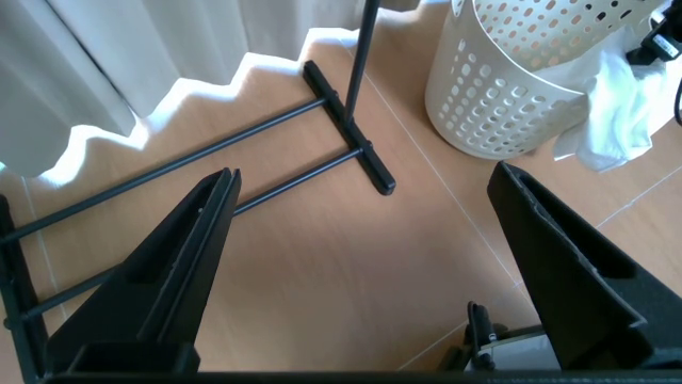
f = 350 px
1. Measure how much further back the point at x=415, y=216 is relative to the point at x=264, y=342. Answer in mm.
131 mm
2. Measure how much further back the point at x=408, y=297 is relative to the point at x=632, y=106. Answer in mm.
163 mm
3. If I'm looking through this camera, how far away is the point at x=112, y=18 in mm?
627 mm
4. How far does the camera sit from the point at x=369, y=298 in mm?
740 mm
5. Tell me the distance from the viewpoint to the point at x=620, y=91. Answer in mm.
571 mm
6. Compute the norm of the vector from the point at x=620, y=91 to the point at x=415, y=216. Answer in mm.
437 mm
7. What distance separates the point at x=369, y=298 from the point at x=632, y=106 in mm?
584 mm
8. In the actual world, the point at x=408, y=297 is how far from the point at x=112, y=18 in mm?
778 mm
